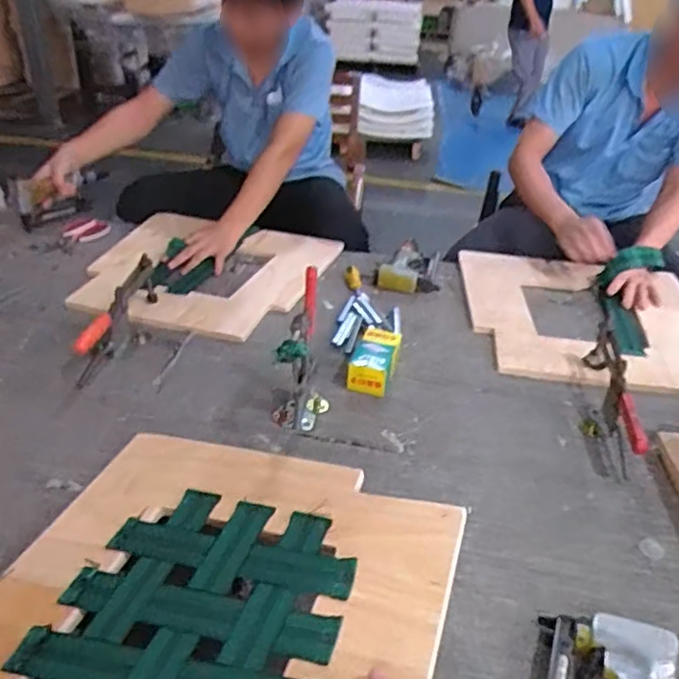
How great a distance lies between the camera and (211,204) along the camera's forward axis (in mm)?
1595

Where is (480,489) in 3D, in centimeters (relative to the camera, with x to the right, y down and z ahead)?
(19.2, 20.3, 82.5)

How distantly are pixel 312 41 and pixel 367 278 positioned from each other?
22.13 inches

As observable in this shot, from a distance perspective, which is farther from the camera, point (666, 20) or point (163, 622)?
point (666, 20)

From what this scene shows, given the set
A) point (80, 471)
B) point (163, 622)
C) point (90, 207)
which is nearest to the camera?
point (163, 622)

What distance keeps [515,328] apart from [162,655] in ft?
2.786

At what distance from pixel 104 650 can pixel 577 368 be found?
85.2 centimetres

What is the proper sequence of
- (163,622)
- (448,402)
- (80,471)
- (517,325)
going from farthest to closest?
(517,325), (448,402), (80,471), (163,622)

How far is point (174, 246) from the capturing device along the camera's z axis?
1332 millimetres

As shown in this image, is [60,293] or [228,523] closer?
[228,523]

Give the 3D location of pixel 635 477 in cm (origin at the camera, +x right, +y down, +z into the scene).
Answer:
(41.9, 19.6, 86.0)

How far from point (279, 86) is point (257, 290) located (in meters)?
0.618

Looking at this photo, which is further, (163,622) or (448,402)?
(448,402)

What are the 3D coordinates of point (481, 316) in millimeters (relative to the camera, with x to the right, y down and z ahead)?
(281, -46, 1206)

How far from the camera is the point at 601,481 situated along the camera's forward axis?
0.854m

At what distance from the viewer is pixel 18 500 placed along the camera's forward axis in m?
0.765

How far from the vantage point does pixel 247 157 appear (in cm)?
185.1

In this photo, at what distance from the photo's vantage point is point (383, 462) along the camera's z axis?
34.23 inches

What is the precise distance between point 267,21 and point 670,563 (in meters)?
1.263

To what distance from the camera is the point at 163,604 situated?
0.597m

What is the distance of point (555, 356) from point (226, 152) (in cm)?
124.3

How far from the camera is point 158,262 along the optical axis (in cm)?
132.8

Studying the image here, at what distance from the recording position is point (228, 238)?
1382mm
